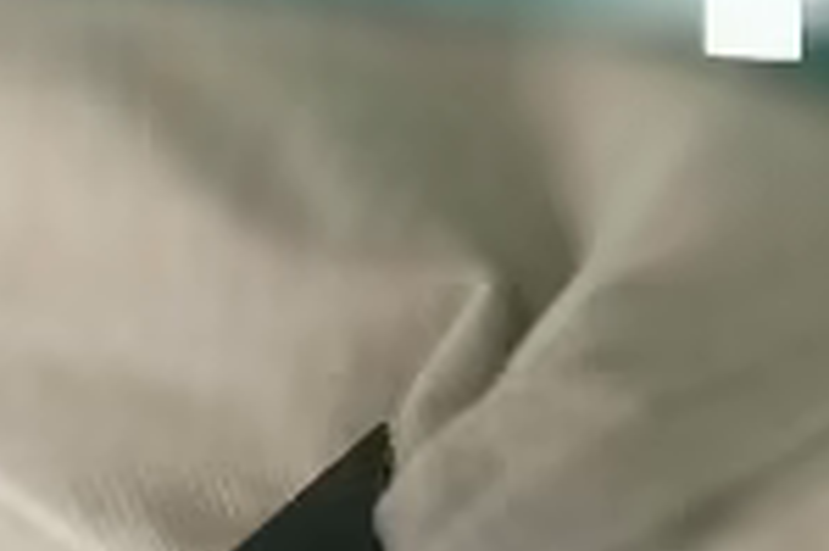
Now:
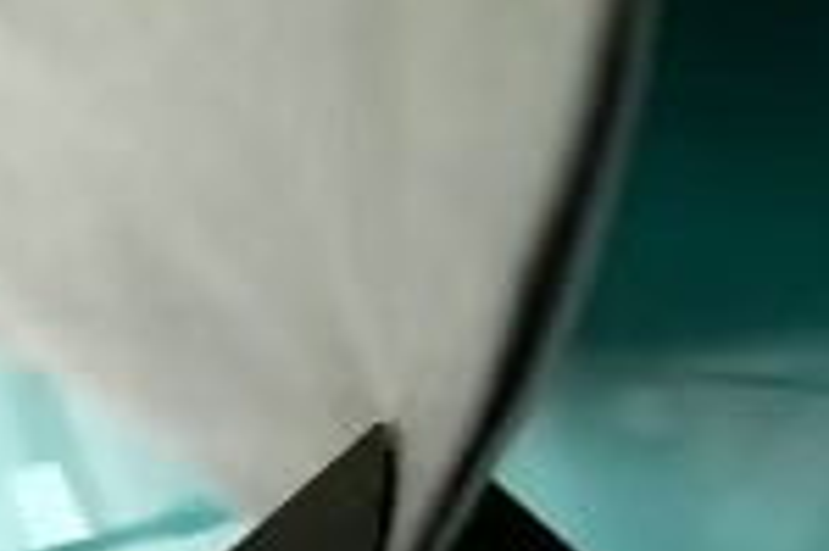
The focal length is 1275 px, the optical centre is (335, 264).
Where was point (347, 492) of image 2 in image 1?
on the gripper
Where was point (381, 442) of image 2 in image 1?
on the gripper
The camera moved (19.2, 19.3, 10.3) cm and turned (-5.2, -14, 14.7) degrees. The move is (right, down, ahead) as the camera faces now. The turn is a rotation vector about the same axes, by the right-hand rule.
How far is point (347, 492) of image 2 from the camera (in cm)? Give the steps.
In image 1: it moves with the camera, so can't triangulate
Estimated depth ~ 14.1 cm
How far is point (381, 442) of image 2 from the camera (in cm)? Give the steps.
In image 1: it moves with the camera, so can't triangulate
Estimated depth ~ 16.1 cm
